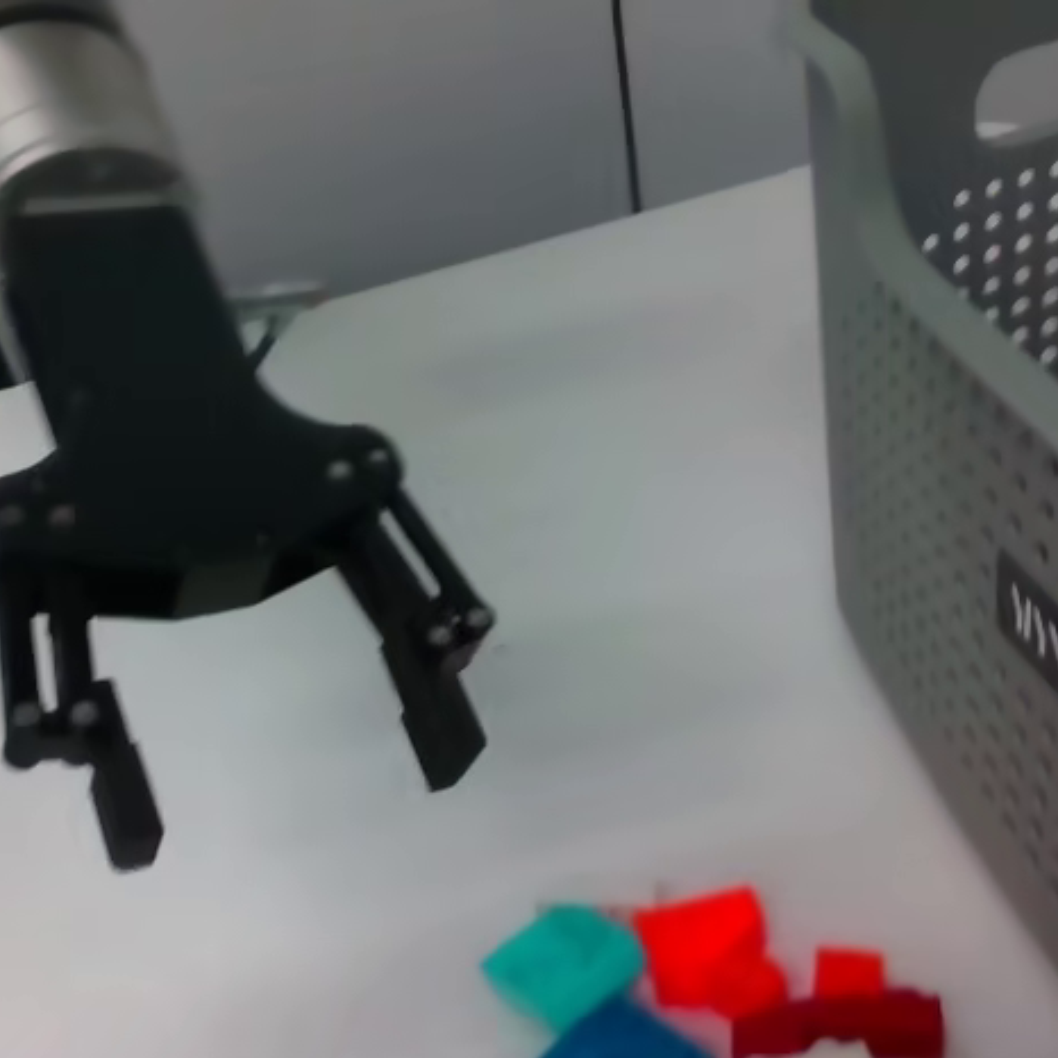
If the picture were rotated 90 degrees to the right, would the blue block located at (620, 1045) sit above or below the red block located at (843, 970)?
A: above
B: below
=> A
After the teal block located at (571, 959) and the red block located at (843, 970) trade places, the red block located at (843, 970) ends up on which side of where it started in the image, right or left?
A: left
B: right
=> A
